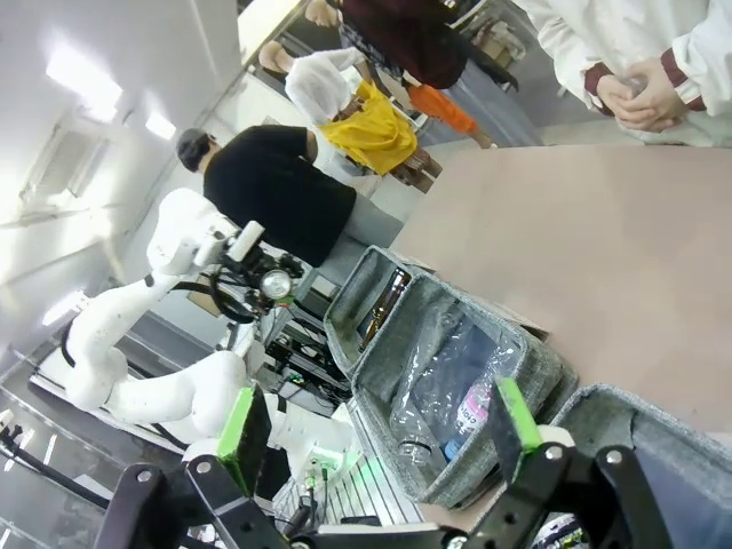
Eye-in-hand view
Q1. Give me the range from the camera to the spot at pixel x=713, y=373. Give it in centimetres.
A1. about 27.2 cm

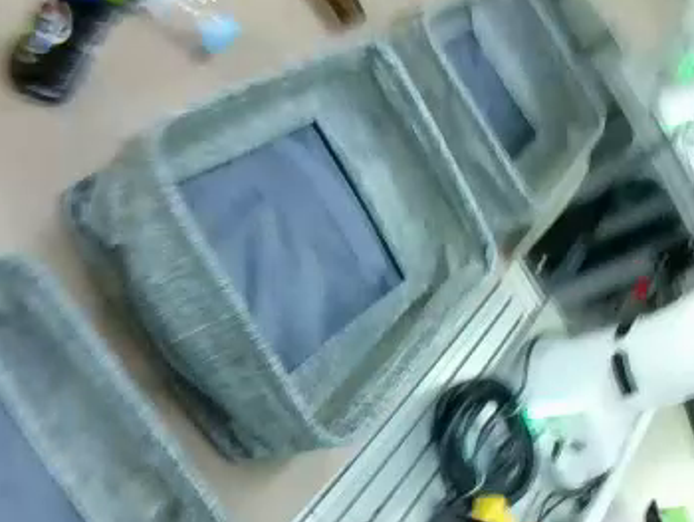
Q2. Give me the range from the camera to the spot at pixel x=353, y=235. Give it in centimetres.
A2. about 60.9 cm

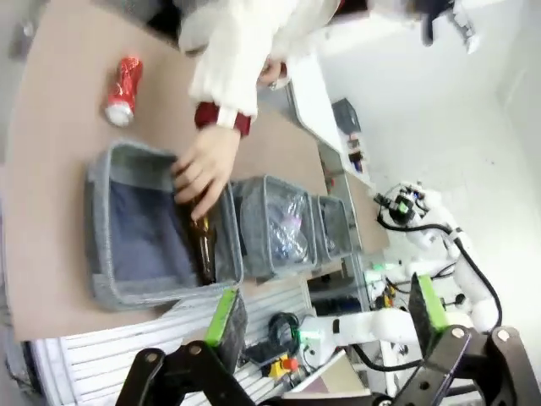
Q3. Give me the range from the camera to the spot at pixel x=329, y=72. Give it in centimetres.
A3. about 274.7 cm

